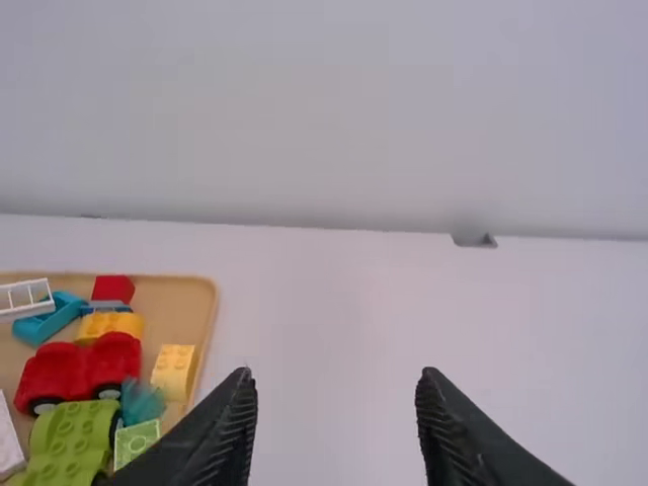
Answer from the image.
Prompt: From this photo, how wide is the yellow block at pixel [173, 370], in cm?
Response: Looks like 3.6 cm.

Prompt: What is the length of the yellow block at pixel [173, 370] at its widest or tallest, whichever is longer, in cm?
Response: around 5.3 cm

Prompt: Tell me the distance between the yellow block at pixel [173, 370] and the orange-yellow block at pixel [110, 324]. Give it in cm.
Response: Approximately 8.8 cm.

